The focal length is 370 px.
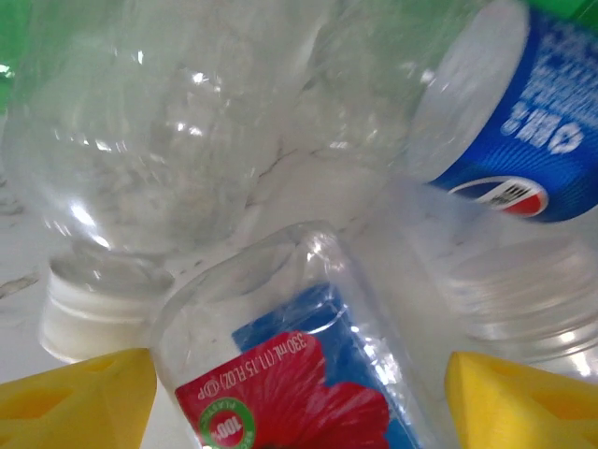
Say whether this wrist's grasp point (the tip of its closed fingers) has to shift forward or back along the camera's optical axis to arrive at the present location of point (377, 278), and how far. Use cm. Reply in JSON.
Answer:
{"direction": "forward", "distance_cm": 4.4}

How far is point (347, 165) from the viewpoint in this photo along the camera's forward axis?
141 mm

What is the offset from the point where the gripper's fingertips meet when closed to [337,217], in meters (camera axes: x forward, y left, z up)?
(0.045, -0.014, 0.040)

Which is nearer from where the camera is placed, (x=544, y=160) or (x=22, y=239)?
(x=544, y=160)

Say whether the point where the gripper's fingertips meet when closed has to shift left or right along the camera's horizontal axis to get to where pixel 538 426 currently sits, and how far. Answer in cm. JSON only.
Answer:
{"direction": "right", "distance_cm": 3.8}

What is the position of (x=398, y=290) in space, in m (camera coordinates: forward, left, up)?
(0.137, -0.037, -0.023)

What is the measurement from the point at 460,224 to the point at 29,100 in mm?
163

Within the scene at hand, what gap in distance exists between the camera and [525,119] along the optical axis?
0.293 feet

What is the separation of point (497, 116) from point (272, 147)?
0.077 metres

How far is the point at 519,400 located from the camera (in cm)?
6.5

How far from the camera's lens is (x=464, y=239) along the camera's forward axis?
142 millimetres

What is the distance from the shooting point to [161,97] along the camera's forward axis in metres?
0.135

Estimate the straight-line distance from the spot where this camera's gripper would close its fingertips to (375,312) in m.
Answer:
0.050

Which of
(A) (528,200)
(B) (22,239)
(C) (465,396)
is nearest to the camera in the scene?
(C) (465,396)

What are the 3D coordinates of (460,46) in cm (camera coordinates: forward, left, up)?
(9.2, -4.1, 4.6)

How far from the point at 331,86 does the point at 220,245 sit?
0.068 metres

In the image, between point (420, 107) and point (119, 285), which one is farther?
point (119, 285)

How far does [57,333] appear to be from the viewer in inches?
4.70

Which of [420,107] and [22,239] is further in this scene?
[22,239]

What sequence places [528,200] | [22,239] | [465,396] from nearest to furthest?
[465,396]
[528,200]
[22,239]

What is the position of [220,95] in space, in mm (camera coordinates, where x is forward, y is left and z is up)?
(139, 30, 50)

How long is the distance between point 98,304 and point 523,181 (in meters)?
0.134

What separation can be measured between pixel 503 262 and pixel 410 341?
0.048 m

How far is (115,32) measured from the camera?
0.137 meters

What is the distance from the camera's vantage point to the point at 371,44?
0.304ft

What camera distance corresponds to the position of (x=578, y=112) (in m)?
0.089

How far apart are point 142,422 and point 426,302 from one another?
0.101 m
